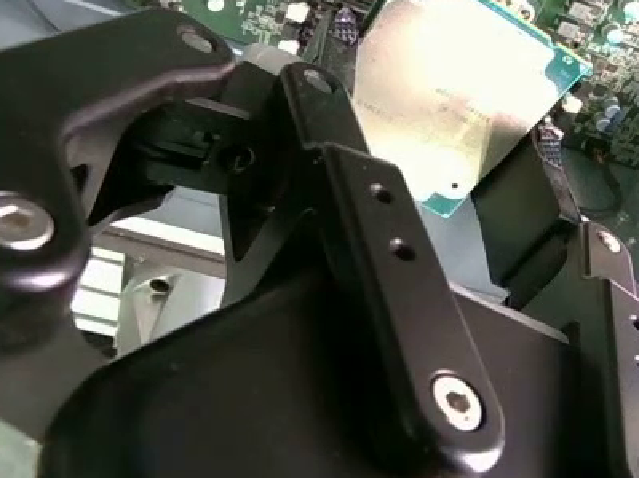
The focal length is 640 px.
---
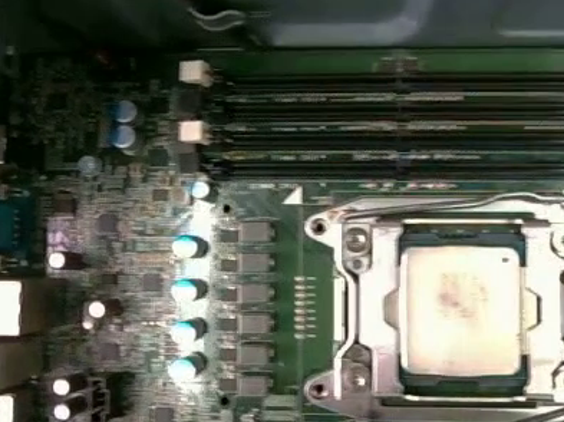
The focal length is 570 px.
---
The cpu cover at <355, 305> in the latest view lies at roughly nineteen centimetres from the camera.
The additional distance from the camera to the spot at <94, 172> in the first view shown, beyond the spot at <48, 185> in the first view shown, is two centimetres.
